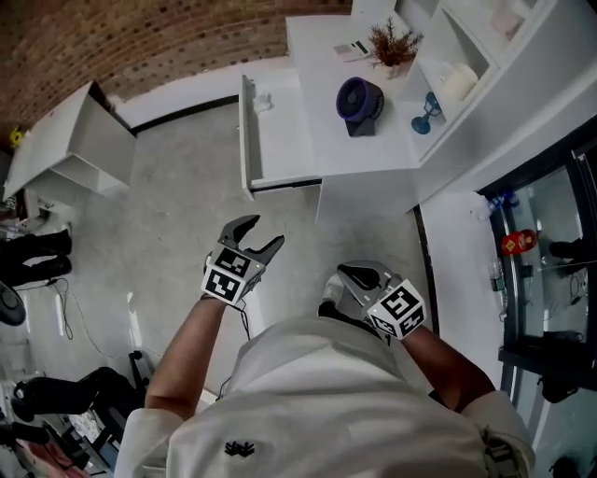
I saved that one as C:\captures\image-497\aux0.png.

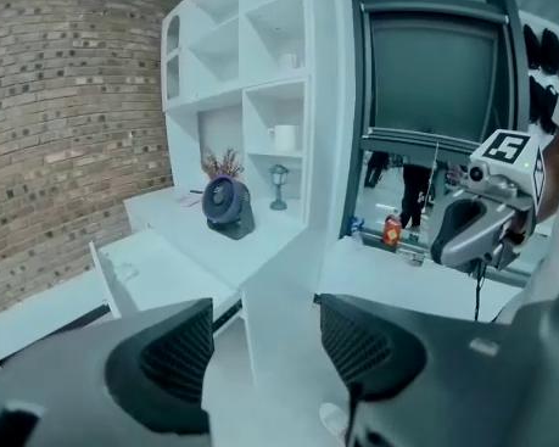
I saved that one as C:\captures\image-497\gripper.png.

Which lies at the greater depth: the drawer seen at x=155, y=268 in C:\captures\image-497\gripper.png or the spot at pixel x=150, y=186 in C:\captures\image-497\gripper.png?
the spot at pixel x=150, y=186 in C:\captures\image-497\gripper.png
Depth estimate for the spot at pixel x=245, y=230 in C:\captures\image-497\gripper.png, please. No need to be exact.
23 inches
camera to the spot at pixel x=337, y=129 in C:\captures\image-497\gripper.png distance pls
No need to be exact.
29 inches
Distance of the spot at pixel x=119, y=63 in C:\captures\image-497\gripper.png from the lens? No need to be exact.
25 inches
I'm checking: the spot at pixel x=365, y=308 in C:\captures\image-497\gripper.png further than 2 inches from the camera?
yes
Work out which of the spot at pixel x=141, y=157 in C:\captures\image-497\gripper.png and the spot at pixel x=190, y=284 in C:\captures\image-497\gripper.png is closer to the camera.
the spot at pixel x=190, y=284 in C:\captures\image-497\gripper.png
